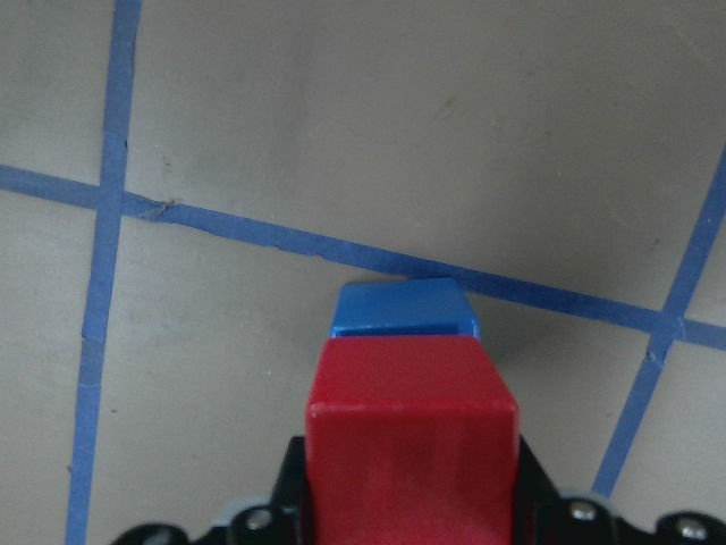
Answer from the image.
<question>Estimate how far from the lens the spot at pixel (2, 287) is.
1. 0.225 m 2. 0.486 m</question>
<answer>1</answer>
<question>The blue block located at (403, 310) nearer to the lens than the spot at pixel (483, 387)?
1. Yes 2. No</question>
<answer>2</answer>
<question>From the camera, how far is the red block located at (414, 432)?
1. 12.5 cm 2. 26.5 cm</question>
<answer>1</answer>
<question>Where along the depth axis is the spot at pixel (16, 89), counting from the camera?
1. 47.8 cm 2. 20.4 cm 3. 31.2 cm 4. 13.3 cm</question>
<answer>2</answer>
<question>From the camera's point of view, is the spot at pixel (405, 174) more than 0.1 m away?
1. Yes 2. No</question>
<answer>1</answer>
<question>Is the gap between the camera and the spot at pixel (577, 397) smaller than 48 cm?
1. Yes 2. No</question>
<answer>1</answer>
